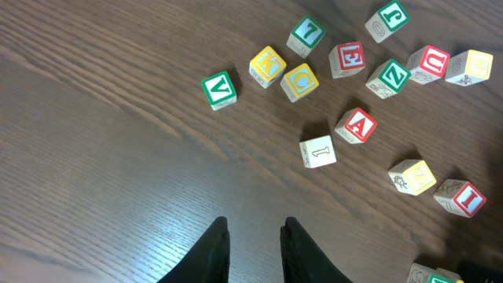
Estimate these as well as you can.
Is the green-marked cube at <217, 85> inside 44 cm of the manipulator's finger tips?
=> yes
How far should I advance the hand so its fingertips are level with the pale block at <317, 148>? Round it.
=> 7 in
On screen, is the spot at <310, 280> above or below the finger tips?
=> below
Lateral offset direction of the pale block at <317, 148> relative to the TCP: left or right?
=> right
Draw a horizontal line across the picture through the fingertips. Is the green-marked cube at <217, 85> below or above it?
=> above
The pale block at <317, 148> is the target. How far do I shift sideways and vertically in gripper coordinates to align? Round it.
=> 3 in to the right and 2 in down
